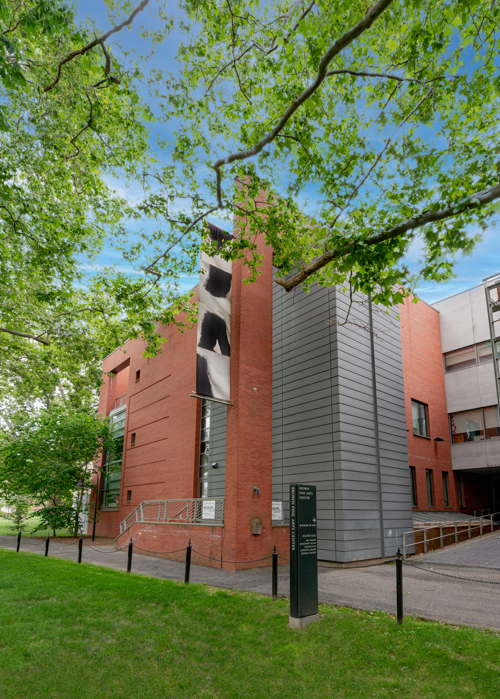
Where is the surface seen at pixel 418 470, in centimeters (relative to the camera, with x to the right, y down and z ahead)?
(865, 620, 2144)

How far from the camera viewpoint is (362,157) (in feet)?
34.0

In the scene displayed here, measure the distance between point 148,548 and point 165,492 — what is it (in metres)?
3.22

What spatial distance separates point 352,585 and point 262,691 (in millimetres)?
5068

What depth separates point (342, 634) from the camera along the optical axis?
6191 mm

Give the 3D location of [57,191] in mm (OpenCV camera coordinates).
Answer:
(-5986, -4922, 13047)

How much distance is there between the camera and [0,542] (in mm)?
21125

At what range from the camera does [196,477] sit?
1752 cm

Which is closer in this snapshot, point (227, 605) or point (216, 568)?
point (227, 605)

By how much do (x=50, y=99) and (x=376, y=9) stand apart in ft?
27.1

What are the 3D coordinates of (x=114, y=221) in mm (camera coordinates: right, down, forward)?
(-4980, -4703, 15438)

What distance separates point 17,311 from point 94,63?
9.91 meters

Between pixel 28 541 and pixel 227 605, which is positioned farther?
pixel 28 541

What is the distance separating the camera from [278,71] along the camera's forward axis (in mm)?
9727

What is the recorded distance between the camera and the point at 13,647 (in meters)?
6.07

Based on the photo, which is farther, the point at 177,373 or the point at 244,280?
the point at 177,373

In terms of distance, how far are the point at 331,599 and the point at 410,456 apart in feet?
46.1

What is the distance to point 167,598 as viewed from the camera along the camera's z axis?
838 cm

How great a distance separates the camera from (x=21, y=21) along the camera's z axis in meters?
7.31

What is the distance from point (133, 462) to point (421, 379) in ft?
55.0

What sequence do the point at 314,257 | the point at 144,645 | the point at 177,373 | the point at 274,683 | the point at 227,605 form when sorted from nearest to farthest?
the point at 274,683
the point at 144,645
the point at 227,605
the point at 314,257
the point at 177,373

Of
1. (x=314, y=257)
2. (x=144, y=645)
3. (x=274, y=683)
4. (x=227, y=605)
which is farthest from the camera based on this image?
(x=314, y=257)

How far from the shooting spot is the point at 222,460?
16438mm
